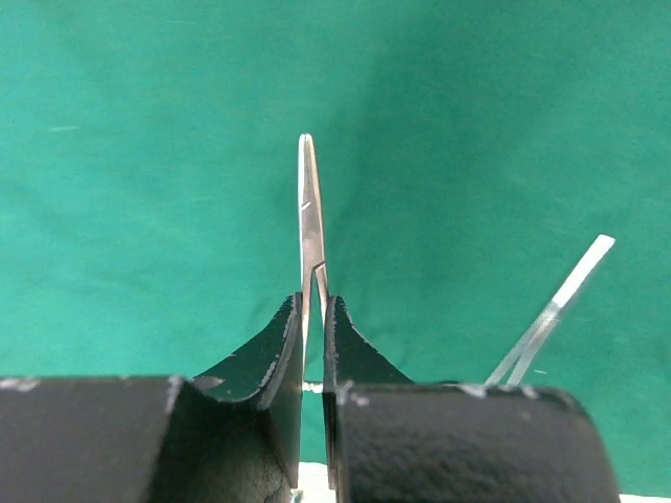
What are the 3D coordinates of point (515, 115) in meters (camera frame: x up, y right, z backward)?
(0.054, 0.069, -0.156)

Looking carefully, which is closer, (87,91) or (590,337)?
(87,91)

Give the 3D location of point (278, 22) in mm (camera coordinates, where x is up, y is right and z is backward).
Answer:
(86, -20, -151)

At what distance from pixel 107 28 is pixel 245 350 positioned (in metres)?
0.145

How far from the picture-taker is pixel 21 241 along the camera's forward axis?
0.209 metres

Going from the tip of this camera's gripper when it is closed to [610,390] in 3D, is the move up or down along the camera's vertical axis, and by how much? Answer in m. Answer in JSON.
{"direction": "down", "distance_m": 0.052}

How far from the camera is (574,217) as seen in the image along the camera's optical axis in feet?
0.562

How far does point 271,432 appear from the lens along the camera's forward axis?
0.173ft

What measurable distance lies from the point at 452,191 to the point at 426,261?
0.113 ft

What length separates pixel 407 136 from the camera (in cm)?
16.4

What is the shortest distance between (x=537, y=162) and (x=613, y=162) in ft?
0.095

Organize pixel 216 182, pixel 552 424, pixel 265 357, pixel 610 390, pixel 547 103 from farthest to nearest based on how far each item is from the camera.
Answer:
1. pixel 610 390
2. pixel 216 182
3. pixel 547 103
4. pixel 265 357
5. pixel 552 424

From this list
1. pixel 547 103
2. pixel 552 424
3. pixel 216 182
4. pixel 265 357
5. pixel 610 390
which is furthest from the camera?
pixel 610 390

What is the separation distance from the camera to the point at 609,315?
0.190 meters

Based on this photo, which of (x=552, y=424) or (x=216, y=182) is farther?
(x=216, y=182)

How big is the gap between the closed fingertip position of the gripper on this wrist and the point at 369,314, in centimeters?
6.1

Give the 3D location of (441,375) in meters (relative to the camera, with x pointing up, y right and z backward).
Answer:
(-0.063, 0.057, -0.217)

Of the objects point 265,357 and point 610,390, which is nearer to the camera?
point 265,357

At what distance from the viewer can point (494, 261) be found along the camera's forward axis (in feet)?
0.604

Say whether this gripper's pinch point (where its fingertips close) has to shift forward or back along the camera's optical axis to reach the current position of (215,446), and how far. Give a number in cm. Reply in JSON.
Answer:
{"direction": "back", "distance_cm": 10.8}

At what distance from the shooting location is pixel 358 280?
19.6 cm

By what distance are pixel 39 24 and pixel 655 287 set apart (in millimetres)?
281

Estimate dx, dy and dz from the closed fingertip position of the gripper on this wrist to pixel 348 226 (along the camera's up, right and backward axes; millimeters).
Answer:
(30, 12, -35)

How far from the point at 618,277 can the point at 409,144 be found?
0.365 feet

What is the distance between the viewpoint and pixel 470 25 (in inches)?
5.69

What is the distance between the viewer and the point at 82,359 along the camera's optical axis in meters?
0.244

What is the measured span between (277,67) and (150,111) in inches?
2.28
